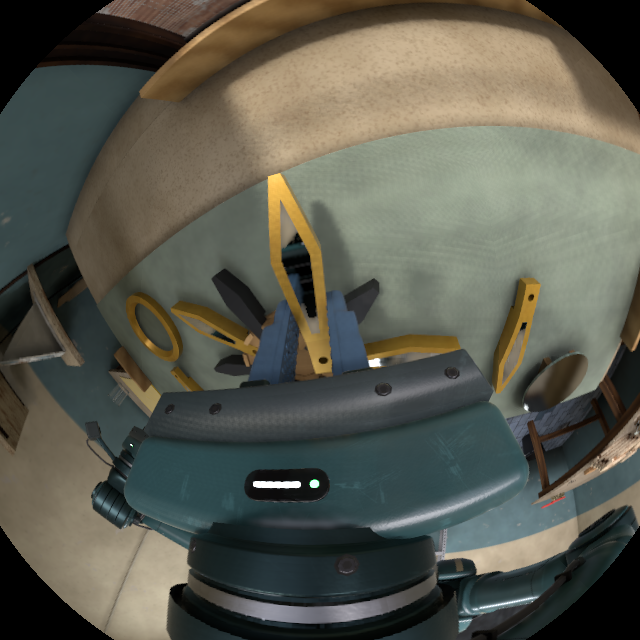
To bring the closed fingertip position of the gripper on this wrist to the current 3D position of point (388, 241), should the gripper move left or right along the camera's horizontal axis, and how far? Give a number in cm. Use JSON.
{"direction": "right", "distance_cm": 5.6}

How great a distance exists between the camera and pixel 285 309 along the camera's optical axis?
0.137 m

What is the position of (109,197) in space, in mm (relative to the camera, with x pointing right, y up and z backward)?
(-302, 176, -195)

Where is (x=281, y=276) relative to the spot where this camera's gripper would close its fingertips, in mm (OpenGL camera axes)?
(-16, 16, 28)

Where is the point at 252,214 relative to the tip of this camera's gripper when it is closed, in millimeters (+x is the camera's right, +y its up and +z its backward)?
(-50, 79, -17)

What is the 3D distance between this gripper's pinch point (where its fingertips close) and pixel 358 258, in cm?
5.6

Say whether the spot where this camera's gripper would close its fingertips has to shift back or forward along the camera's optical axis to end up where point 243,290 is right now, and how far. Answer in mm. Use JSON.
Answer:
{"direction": "forward", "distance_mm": 53}

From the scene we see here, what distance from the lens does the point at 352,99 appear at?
0.361ft

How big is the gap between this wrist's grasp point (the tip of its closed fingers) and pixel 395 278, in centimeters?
7.3

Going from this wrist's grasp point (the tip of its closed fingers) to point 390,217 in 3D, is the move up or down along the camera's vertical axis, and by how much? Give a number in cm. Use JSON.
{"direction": "up", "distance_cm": 6.5}

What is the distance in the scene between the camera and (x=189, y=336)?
28.4 centimetres

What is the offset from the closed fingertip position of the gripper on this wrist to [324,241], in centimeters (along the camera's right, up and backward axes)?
(0.9, 5.3, -1.8)

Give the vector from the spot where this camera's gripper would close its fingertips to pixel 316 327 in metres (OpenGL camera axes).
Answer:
(0.003, -0.013, 0.010)

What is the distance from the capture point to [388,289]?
7.10 inches

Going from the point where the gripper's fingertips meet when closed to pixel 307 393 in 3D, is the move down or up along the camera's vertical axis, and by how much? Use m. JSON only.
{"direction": "down", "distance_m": 0.029}

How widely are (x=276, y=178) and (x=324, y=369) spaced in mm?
127

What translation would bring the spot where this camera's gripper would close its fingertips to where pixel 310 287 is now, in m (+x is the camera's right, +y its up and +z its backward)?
(0.000, 0.010, 0.024)

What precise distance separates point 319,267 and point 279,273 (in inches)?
0.88

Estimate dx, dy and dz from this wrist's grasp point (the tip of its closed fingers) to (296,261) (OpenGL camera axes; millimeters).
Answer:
(-7, 23, 33)
